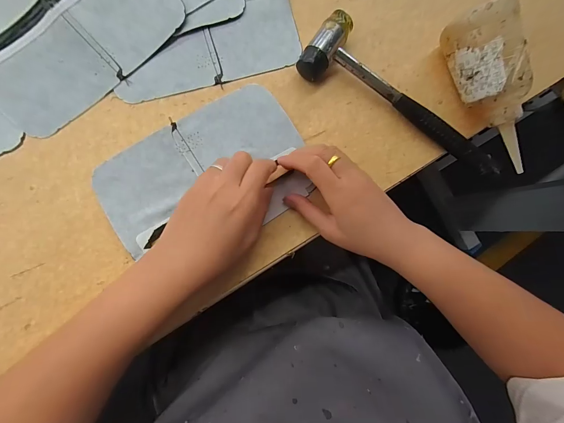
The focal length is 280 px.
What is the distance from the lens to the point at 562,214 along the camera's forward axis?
1.731 ft

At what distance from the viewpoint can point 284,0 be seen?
29.5cm

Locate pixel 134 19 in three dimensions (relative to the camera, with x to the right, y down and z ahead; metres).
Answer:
(-0.144, -0.188, 0.274)

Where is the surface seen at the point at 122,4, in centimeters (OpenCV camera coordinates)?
(-15.5, -20.2, 27.3)

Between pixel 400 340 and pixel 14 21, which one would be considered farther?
pixel 14 21

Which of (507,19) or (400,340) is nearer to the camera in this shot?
(400,340)

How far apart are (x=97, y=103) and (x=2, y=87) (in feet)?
0.27

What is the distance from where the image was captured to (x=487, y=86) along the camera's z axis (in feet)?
0.86

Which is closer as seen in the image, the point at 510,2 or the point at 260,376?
the point at 260,376

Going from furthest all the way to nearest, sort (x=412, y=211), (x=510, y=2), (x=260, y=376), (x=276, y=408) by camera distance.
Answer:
(x=412, y=211), (x=510, y=2), (x=260, y=376), (x=276, y=408)

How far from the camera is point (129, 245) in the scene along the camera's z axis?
0.26 metres

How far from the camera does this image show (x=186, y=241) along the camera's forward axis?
21.5cm

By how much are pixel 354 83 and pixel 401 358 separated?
0.26 m

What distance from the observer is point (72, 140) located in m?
0.27

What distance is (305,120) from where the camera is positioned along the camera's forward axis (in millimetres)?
293

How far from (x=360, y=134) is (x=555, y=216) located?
532mm

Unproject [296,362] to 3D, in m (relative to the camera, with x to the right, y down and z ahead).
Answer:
(0.011, 0.113, 0.210)

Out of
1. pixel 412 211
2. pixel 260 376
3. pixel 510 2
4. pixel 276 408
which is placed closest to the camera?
pixel 276 408

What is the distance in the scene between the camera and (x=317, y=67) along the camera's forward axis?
27.9 cm

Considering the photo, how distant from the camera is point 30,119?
0.27m

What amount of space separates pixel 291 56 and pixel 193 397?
324mm

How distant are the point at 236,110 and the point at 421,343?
26.6 cm

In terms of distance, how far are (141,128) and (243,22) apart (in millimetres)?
153
